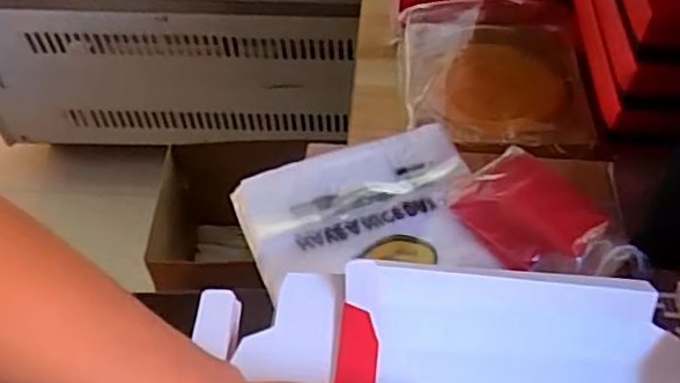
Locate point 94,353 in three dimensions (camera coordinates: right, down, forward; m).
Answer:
(-0.124, 0.082, 0.345)

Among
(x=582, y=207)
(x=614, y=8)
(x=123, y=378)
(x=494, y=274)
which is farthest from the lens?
(x=614, y=8)

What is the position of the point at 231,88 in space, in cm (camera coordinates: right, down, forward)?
(-23.6, -22.7, 149.2)

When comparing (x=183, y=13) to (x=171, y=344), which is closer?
(x=171, y=344)

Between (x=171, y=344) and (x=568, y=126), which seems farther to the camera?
(x=568, y=126)

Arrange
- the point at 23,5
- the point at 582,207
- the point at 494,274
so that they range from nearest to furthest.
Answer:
1. the point at 494,274
2. the point at 582,207
3. the point at 23,5

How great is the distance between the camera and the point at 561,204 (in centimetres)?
51.8

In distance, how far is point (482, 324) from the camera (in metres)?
0.458

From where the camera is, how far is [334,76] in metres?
1.430

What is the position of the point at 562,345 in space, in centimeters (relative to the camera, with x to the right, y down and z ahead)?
(15.6, 10.8, 44.5)

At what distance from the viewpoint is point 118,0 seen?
1.355 m

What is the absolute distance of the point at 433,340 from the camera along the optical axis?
0.466m

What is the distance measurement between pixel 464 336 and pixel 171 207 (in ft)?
3.115

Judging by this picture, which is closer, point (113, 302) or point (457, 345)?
point (113, 302)

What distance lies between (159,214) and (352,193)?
2.632ft

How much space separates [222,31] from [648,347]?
1.143 m

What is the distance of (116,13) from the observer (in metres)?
1.364

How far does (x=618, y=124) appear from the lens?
0.611 m

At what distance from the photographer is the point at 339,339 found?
1.566 feet

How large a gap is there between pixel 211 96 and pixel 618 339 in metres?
1.221

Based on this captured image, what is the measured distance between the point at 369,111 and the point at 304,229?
272mm

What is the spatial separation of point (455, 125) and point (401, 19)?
0.634 ft

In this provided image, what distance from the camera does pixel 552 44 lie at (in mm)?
707
